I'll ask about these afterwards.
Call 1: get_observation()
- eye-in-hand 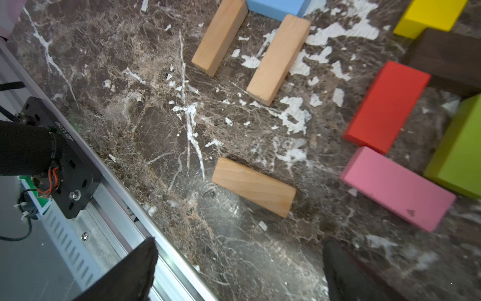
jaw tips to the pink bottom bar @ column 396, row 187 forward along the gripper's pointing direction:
1.4 inches
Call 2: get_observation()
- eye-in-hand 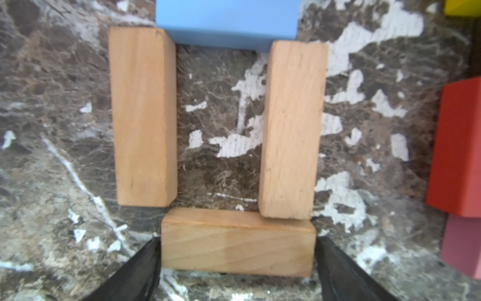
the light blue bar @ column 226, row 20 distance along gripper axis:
1.0 inches
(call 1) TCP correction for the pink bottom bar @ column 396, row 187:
4.4 inches to the right, 0.5 inches up
